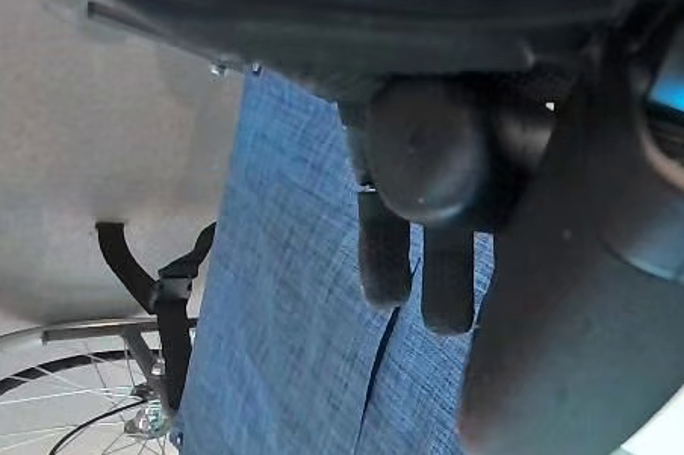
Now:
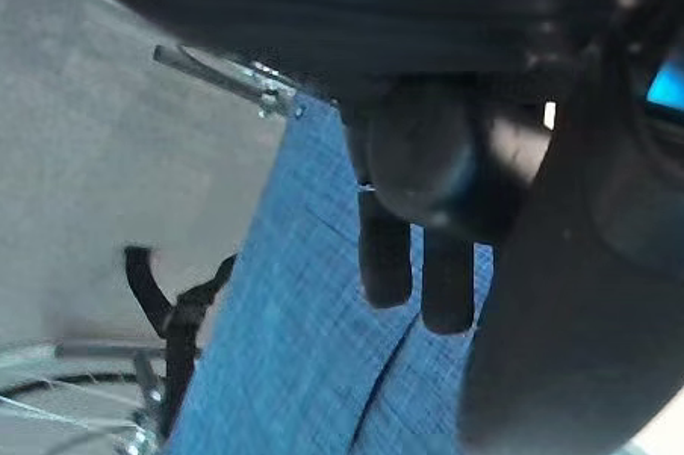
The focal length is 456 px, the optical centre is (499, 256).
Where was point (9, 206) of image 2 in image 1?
out of view
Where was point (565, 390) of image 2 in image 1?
on the gripper
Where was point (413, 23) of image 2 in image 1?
on the gripper
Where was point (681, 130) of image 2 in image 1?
on the gripper
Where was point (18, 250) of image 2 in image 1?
out of view
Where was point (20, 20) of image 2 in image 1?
out of view
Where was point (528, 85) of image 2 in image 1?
on the gripper
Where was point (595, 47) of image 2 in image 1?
on the gripper
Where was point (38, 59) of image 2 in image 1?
out of view
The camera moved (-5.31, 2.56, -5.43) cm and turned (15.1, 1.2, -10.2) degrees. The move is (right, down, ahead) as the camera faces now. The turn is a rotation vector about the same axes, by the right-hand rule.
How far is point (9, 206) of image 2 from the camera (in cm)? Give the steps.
Same point in image 1: out of view, so can't triangulate
Estimated depth: about 58.4 cm
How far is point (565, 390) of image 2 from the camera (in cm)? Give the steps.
Same point in image 1: it moves with the camera, so can't triangulate
Estimated depth: about 6.0 cm
